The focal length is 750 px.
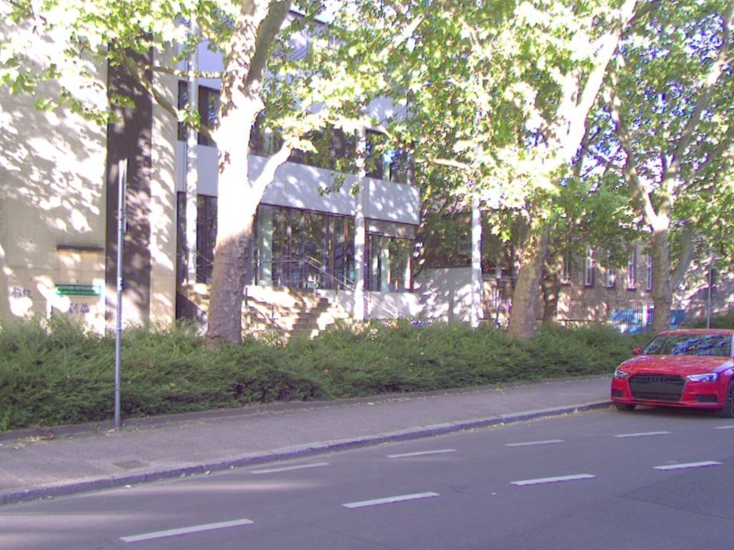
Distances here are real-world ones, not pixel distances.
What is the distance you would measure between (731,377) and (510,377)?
13.8ft

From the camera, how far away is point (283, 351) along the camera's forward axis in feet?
39.2

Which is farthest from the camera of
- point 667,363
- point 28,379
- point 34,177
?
point 34,177

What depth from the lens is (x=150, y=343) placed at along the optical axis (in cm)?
1111

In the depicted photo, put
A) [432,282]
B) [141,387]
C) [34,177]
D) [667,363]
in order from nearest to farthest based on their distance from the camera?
1. [141,387]
2. [667,363]
3. [34,177]
4. [432,282]

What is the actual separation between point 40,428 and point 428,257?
118 feet

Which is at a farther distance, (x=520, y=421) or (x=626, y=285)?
(x=626, y=285)

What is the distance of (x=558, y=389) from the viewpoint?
15842mm

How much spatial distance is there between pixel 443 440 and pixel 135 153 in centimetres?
1214

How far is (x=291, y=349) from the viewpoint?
13584 mm

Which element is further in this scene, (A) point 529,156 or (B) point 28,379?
(A) point 529,156

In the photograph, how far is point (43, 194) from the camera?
54.1ft

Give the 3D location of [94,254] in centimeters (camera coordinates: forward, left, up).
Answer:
(1744, 658, 50)

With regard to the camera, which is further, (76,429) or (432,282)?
(432,282)

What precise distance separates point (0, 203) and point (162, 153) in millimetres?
4748

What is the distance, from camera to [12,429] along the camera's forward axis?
7.88 meters

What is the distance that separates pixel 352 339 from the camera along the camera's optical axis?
14400mm

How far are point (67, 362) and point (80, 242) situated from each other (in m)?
8.79

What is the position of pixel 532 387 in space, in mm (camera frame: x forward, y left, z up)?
(15796, -3204, -2177)

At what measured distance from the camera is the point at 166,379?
32.4ft

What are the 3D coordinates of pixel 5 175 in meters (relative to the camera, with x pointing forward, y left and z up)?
(15.75, 8.00, 2.19)

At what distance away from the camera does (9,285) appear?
1574cm

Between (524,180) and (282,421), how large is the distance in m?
8.14
